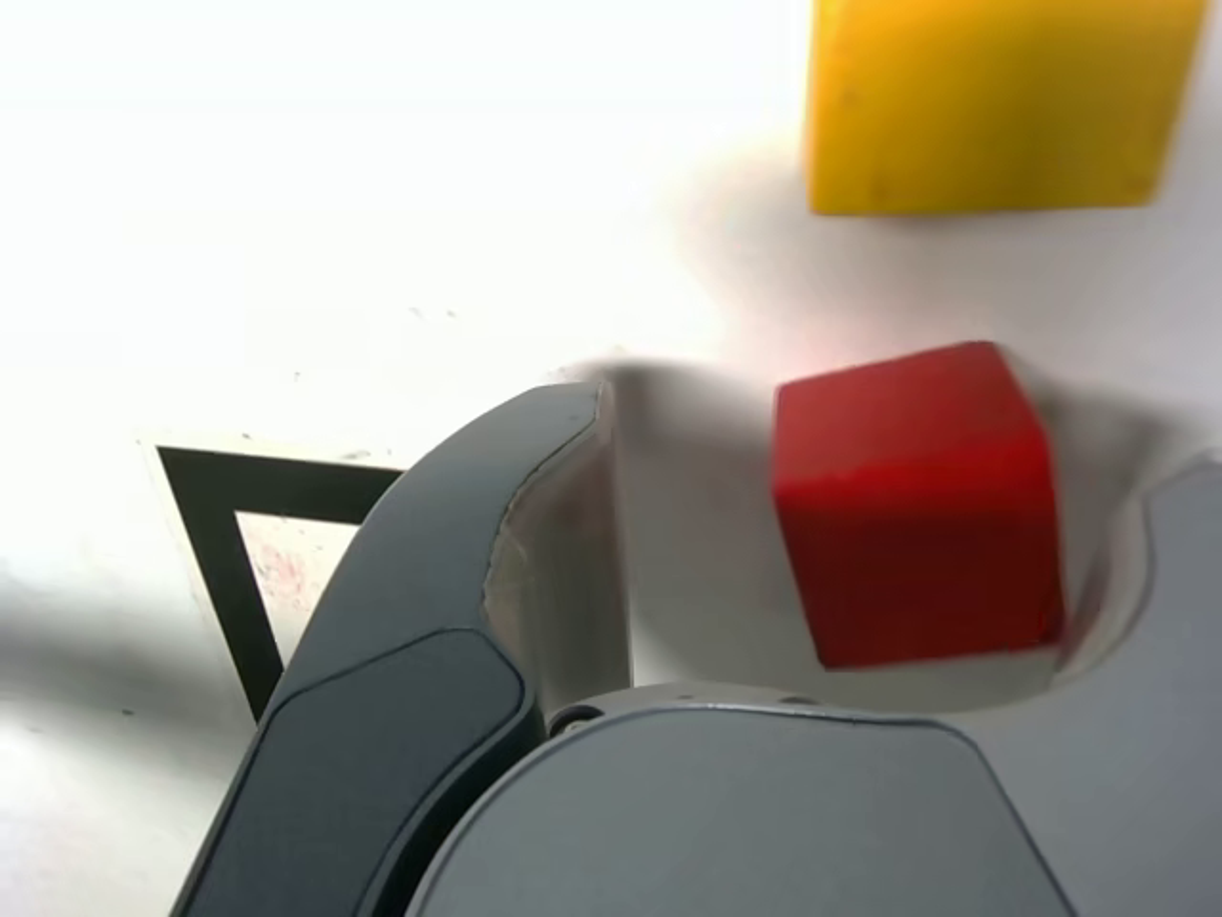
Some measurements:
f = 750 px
[request] If paint floods the photo upward from the bottom, does the red cube near (x=913, y=491) stay clear of it longer than the yellow cube near (x=951, y=106)?
A: no
B: yes
[reply] A
[request] Left or right: which direction should I push the red cube near (x=913, y=491) to close its gap with the photo's centre line?
A: left
B: right
[reply] A
